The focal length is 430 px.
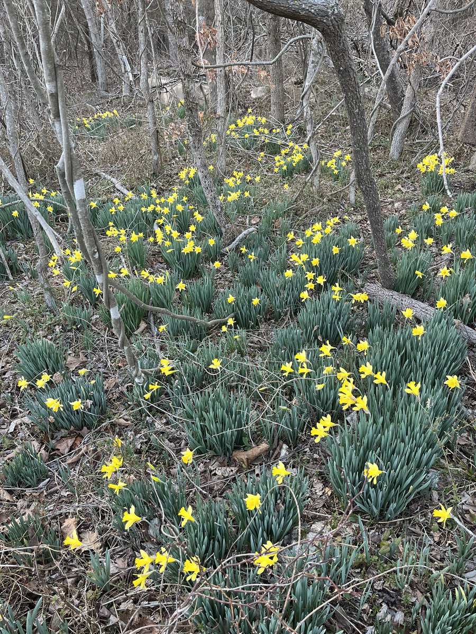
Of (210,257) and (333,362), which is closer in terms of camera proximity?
(333,362)

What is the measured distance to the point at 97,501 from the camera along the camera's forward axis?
213cm

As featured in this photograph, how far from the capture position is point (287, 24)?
25.4 ft

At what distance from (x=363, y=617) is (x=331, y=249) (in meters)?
2.57

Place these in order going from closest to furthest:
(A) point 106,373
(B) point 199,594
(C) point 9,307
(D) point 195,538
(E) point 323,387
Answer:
(B) point 199,594 → (D) point 195,538 → (E) point 323,387 → (A) point 106,373 → (C) point 9,307

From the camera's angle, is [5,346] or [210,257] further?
[210,257]

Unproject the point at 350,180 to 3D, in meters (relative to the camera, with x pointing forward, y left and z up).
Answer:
(4.71, -1.23, 1.48)

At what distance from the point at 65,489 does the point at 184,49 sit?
3.64 m

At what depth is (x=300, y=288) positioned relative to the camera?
3238mm

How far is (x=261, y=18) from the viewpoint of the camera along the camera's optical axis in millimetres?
10172

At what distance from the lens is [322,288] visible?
11.4 ft

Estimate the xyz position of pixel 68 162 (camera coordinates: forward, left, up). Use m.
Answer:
(1.99, 0.78, 0.71)

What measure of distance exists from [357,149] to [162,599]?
2.78 m

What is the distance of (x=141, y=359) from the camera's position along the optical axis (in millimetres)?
2854

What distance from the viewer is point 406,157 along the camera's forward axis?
6.09 meters

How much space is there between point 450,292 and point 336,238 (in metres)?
1.12

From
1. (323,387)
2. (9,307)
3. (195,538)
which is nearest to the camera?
(195,538)

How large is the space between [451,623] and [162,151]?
7.10 meters

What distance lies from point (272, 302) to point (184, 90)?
2.19 m

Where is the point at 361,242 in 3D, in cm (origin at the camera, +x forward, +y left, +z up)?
(376, -107, 64)

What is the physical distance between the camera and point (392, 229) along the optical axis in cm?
399

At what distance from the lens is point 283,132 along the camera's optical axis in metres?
7.17

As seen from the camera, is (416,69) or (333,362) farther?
(416,69)
